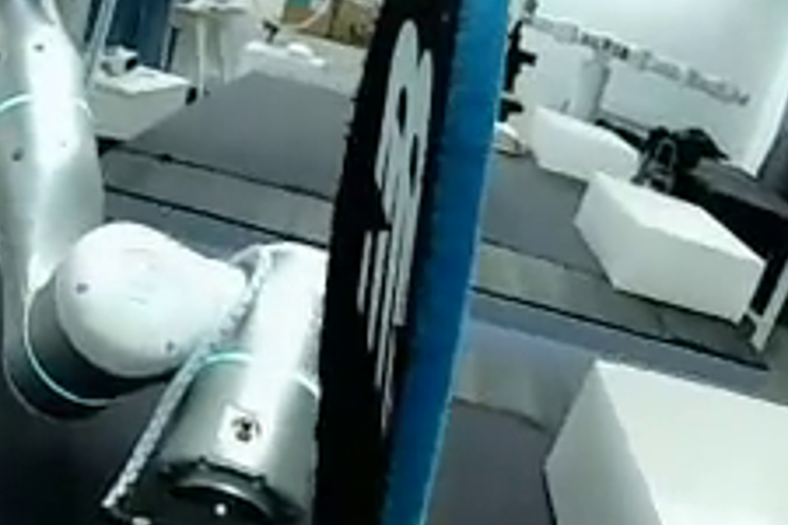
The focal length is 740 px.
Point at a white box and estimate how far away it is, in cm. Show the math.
Position in the image: (576, 152)
Endpoints: (528, 131), (636, 171)
Size in the image = sqrt((636 - 528)^2 + (171 - 131)^2) = 115 px
True size ≈ 38.4 cm
Depth = focal length * true size / size in the image = 740 * 38.4 / 115 = 247.1 cm
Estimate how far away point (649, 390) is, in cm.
67.1
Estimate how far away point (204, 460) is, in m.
0.406
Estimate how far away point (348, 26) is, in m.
4.237
